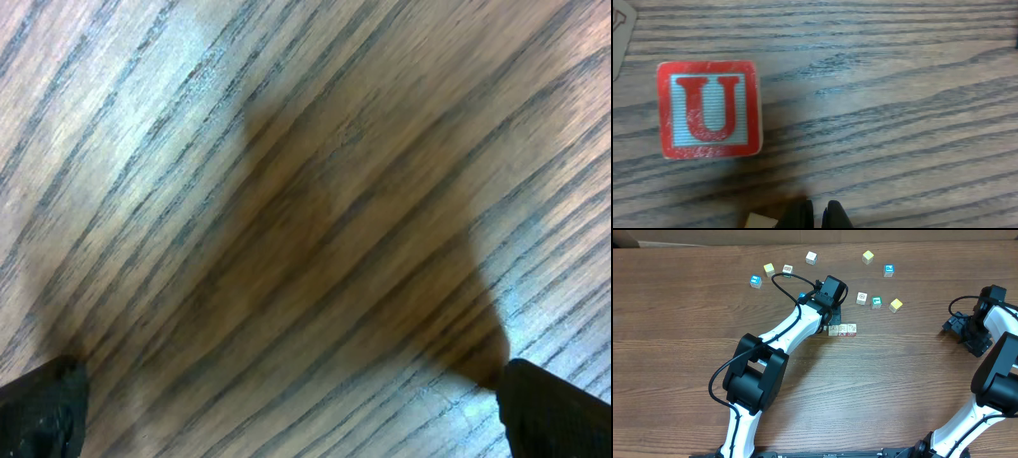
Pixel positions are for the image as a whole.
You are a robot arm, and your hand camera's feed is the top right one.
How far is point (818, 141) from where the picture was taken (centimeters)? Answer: 12.3
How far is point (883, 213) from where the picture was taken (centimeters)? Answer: 12.7
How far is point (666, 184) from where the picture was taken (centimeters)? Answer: 11.5
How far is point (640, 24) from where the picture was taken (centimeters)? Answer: 11.4
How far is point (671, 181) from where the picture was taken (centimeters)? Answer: 11.5
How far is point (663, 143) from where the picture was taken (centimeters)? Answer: 8.7
